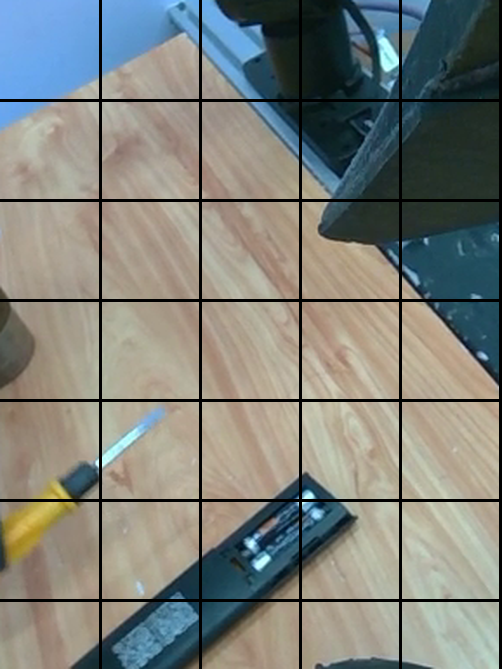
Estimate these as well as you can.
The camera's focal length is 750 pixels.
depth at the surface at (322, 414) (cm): 41
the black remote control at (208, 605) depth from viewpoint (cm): 33
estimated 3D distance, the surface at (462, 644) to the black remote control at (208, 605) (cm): 11
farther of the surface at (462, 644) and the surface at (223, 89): surface at (223, 89)
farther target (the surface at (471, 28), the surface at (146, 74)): surface at (146, 74)
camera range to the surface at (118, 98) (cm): 76
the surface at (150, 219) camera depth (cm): 60
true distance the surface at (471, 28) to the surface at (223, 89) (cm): 65
